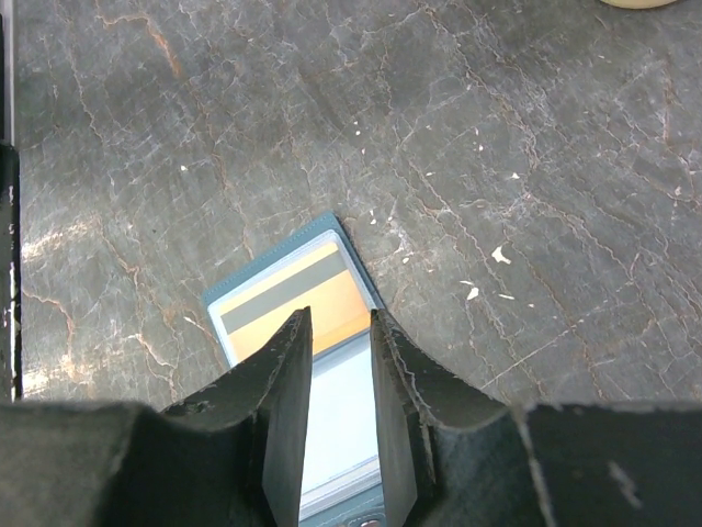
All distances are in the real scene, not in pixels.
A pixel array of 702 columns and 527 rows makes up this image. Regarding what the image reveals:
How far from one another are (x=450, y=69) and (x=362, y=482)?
0.243m

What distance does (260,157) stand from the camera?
0.322 m

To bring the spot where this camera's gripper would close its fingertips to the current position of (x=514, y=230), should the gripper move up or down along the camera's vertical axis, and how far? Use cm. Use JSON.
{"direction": "up", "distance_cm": 3.5}

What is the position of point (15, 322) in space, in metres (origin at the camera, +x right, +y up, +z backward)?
(-0.260, -0.046, -0.362)

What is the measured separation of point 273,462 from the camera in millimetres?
72

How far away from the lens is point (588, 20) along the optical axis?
0.889 feet

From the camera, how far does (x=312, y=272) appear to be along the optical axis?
27.8cm

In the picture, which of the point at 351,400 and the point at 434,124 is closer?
the point at 351,400

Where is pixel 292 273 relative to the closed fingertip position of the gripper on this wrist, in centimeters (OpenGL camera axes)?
(-3.1, 1.1, -13.2)

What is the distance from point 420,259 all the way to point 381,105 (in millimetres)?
104

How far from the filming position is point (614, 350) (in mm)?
232

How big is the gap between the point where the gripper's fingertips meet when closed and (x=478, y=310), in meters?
0.129

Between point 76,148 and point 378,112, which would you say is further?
point 76,148

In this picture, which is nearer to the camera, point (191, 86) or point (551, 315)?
point (551, 315)

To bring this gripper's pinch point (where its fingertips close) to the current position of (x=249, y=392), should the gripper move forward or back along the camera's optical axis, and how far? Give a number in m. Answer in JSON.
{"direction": "back", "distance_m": 0.068}

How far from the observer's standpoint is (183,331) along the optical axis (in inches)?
12.25

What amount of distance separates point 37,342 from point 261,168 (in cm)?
21.5

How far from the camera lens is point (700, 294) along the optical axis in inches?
8.89

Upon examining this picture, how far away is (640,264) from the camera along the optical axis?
23.7 centimetres

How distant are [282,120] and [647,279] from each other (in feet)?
0.778

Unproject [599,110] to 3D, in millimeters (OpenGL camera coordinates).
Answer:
(135, 83, -259)

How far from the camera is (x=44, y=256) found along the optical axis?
0.366 m

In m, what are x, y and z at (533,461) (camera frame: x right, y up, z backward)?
(0.012, -0.013, -0.032)

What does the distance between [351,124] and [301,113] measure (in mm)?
39

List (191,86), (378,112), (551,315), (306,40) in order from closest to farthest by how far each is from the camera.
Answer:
(551,315), (378,112), (306,40), (191,86)

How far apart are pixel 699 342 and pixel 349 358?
16.9 centimetres

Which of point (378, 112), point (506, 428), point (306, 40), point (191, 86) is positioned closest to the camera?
point (506, 428)
